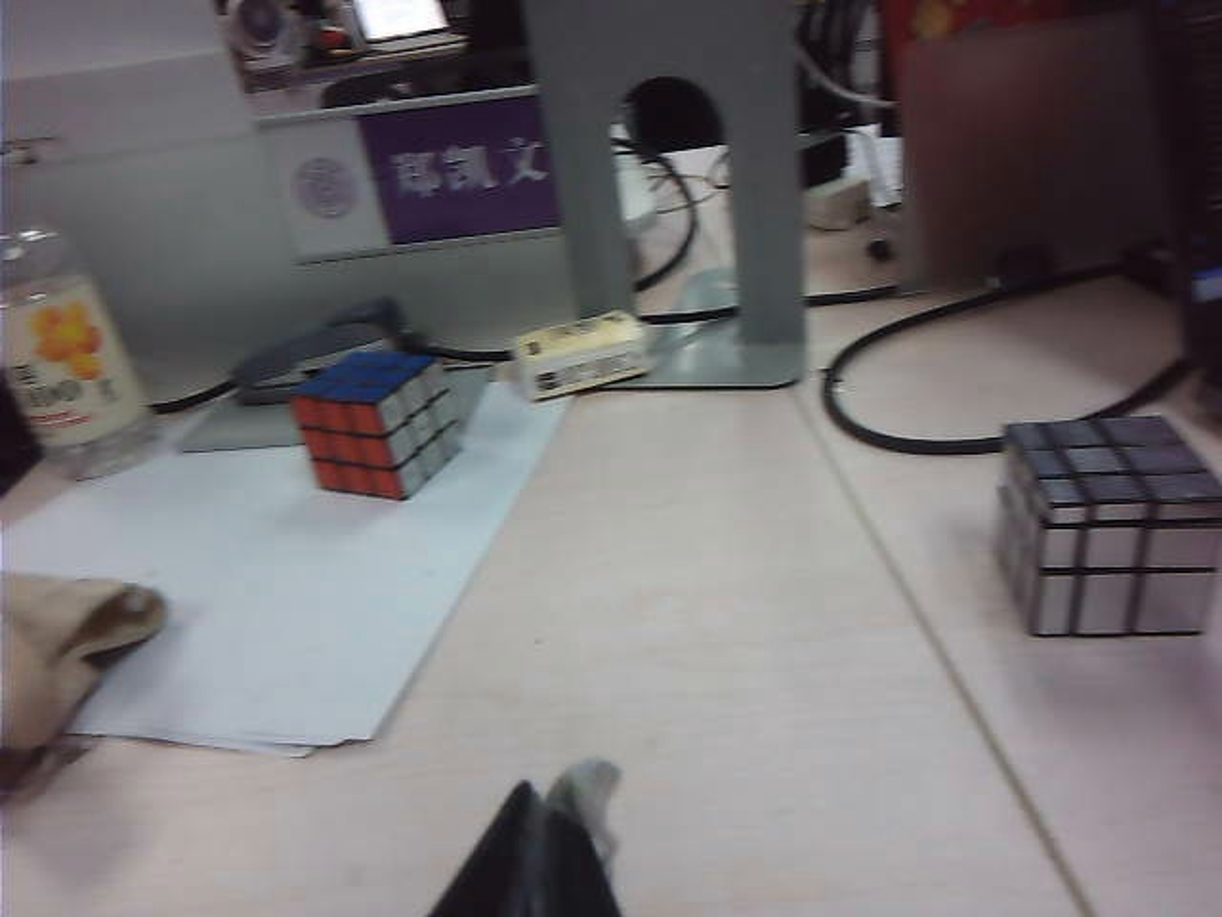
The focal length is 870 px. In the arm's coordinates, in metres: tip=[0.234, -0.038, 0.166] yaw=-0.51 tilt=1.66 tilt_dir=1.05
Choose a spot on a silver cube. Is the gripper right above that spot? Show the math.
Silver cube: pixel (1112, 522)
Where the gripper would land: below the image
Error right in the image ≈ 0.149 m
Error up in the image ≈ 0.172 m
Image right, in the arm's axes = (cos(yaw), sin(yaw)) = (cos(-0.51), sin(-0.51)) = (0.873, -0.488)
Image up, in the arm's axes = (-sin(yaw), cos(yaw)) = (0.488, 0.873)
Move = error right × image right + error up × image up = 0.149 × (0.873, -0.488) + 0.172 × (0.488, 0.873) = (0.214, 0.077) m
Goal = tip + move = (0.234, -0.038) + (0.214, 0.077) = (0.448, 0.039) m
Distance to move = √(0.214² + 0.077²) = 0.227 m
Lined up (within 0.02 m)? 0.227 ≥ 0.02, so no
